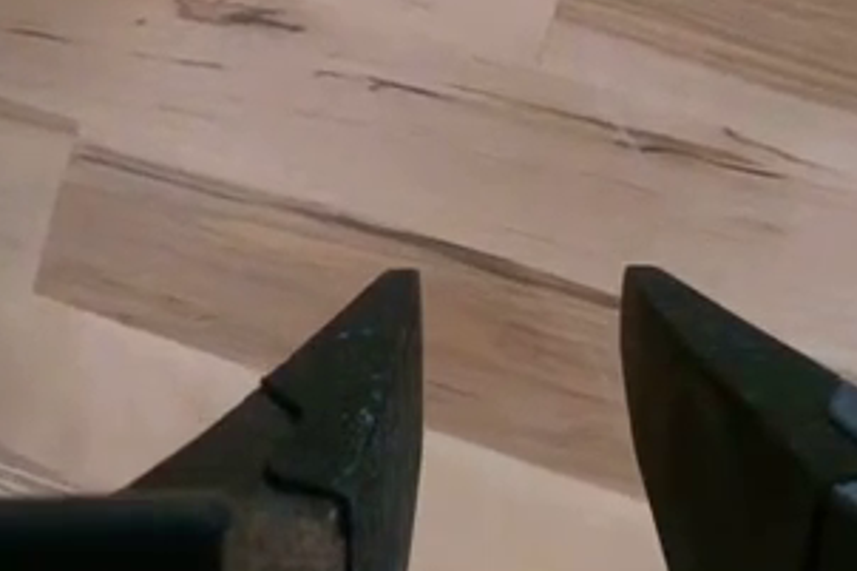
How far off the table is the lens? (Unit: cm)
21.5

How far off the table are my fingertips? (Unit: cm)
10.6

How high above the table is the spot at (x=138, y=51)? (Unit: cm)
0.0

